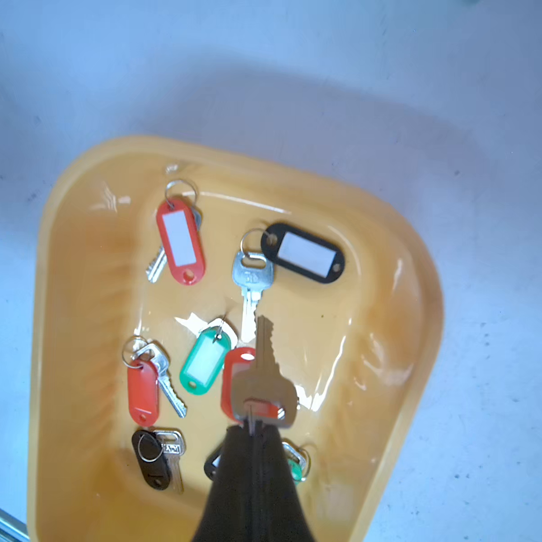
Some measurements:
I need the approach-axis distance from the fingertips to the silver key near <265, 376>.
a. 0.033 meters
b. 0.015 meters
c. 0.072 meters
b
